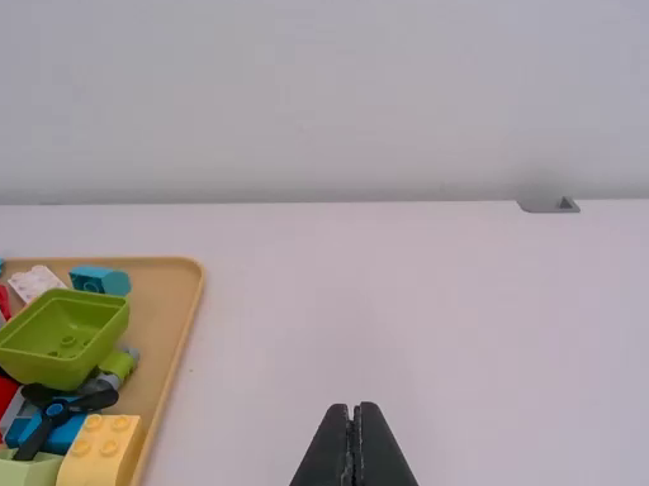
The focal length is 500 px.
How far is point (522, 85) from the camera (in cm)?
53.1
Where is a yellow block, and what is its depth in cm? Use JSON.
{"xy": [100, 463], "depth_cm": 26.6}
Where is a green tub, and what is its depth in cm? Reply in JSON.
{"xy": [64, 338], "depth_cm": 33.6}
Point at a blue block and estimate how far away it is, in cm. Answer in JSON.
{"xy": [71, 434], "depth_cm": 28.1}
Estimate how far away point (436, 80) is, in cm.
52.6
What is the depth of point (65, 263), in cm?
44.6
